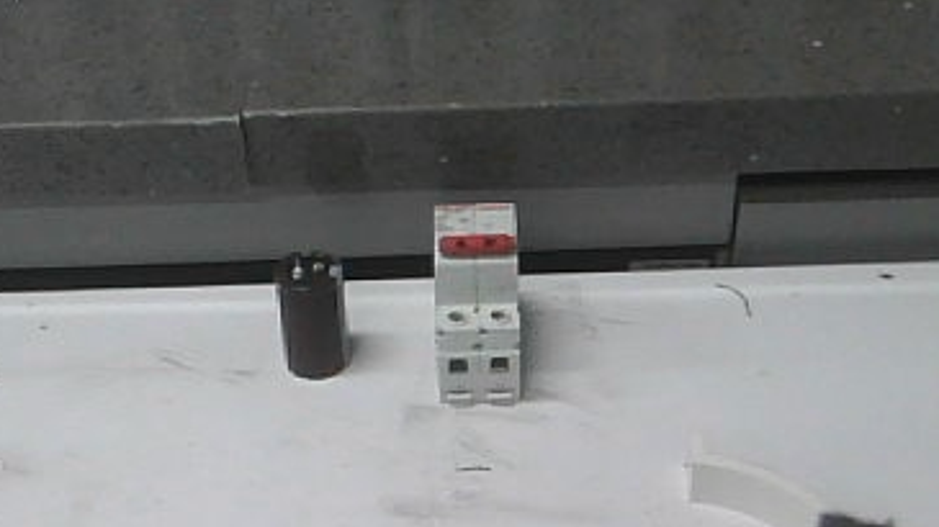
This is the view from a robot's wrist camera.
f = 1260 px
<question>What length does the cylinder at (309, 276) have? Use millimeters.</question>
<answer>Approximately 57 mm</answer>
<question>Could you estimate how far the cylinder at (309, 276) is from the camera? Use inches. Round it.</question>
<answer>Approximately 21 in</answer>
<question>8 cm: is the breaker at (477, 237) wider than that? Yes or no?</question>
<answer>No</answer>
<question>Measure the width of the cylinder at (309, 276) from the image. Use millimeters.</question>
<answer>Approximately 27 mm</answer>
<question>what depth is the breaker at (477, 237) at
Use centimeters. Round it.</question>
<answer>Approximately 52 cm</answer>
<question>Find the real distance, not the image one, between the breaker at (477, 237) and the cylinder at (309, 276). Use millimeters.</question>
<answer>Approximately 75 mm</answer>
